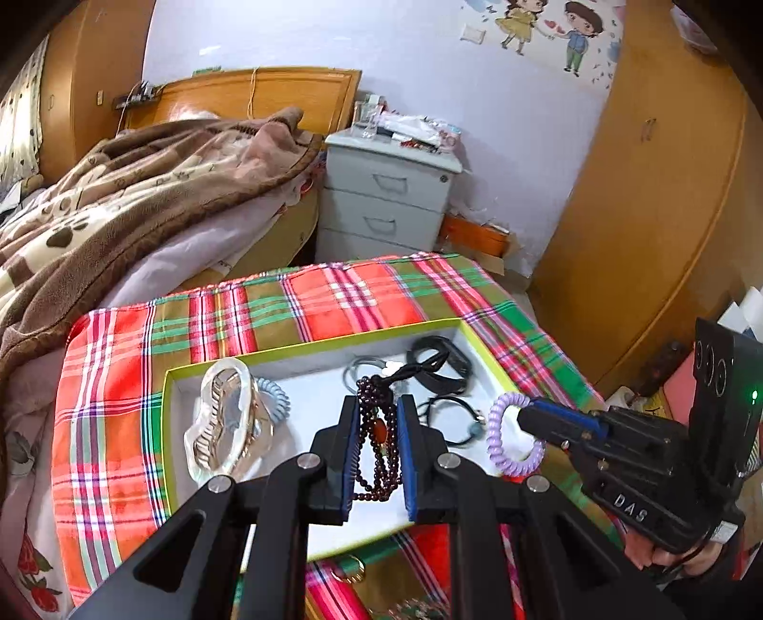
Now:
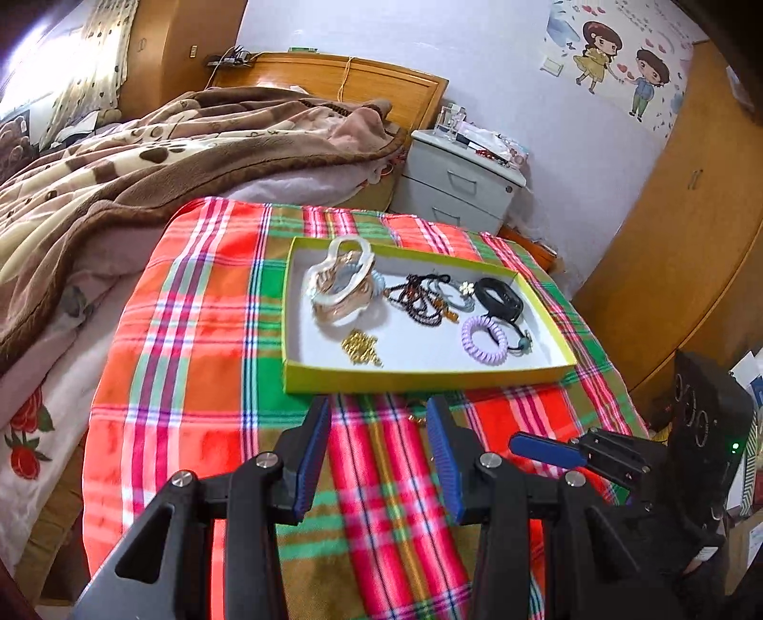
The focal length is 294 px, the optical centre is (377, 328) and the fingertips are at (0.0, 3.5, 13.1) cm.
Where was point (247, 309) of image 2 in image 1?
[146, 474]
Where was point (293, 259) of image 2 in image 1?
[173, 396]
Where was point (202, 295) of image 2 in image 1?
[104, 462]
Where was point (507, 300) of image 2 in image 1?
[452, 363]
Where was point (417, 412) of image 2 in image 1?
[349, 566]
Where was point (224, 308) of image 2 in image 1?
[127, 477]
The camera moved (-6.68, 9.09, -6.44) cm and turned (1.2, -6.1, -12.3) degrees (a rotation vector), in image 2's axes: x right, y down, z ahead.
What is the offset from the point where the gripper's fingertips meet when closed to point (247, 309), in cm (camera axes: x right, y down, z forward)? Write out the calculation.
Match in image 1: (146, 474)
Lens distortion: too large to triangulate
Depth by eye ≈ 22.8 cm
Right of the camera ≈ -10.8 cm
Down from the camera ≈ -1.6 cm
From the fingertips = (right, down, depth) − fingertips = (-10.8, -1.6, 22.8) − (0.0, 3.5, 13.1) = (-10.8, -5.1, 9.7) cm
Is that point where the fingertips would close? no
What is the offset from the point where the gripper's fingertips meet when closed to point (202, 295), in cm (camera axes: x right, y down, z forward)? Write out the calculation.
Match in image 1: (104, 462)
Lens distortion: too large to triangulate
Depth by eye ≈ 22.3 cm
Right of the camera ≈ -15.2 cm
Down from the camera ≈ -2.8 cm
From the fingertips = (right, down, depth) − fingertips = (-15.2, -2.8, 22.3) − (0.0, 3.5, 13.1) = (-15.2, -6.3, 9.2) cm
Is that point where the fingertips would close? no
